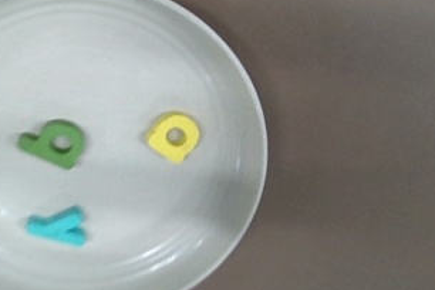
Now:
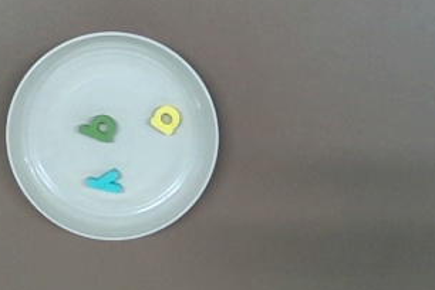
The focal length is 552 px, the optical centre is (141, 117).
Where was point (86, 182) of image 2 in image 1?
[25, 227]
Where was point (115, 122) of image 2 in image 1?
[84, 134]
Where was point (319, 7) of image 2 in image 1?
out of view
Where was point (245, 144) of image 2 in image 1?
[299, 181]
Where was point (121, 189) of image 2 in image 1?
[88, 241]
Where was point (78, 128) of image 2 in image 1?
[16, 139]
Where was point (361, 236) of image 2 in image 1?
out of view
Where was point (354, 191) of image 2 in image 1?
out of view
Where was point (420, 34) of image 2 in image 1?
out of view
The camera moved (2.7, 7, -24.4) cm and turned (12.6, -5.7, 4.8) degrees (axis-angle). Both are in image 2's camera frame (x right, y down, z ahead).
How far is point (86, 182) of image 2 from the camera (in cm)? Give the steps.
In image 1: (25, 227)
Lens distortion: small
With the camera's turn undone = (25, 227) rotated by (-12.6, 5.7, -4.8) degrees = (91, 366)
Parallax in y = 366 - 182 = 184 px
Pixels from centre = 366 - 117 = 249 px
Depth = (focal length × move down - pixels from centre × move ahead) / parallax = (552 × 7 - 249 × (-24.4)) / 184 = (3864 - (-6075.6)) / 184 = 9939.6 / 184 = 54.0 cm
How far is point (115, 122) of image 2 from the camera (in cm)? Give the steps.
In image 1: (84, 134)
Lens distortion: small
With the camera's turn undone = (84, 134) rotated by (-12.6, 5.7, -4.8) degrees = (145, 260)
Parallax in y = 260 - 122 = 138 px
Pixels from centre = 260 - 117 = 143 px
Depth = (focal length × move down - pixels from centre × move ahead) / parallax = (552 × 7 - 143 × (-24.4)) / 138 = (3864 - (-3489.2)) / 138 = 7353.2 / 138 = 53.3 cm
